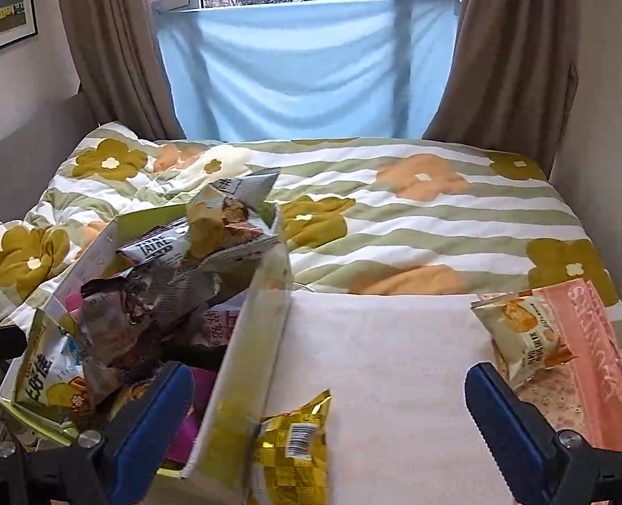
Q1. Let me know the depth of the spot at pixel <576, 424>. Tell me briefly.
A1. 25.8 centimeters or so.

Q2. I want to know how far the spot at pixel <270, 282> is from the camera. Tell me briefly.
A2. 32.9 centimeters from the camera.

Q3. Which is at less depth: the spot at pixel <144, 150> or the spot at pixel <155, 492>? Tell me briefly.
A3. Should be the spot at pixel <155, 492>.

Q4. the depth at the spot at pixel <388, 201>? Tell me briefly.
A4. Close to 93.7 centimeters.

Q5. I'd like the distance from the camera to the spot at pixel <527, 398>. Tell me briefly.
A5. Roughly 29.9 centimeters from the viewpoint.

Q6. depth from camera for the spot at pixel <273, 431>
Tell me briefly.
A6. Looks like 26.2 centimeters.

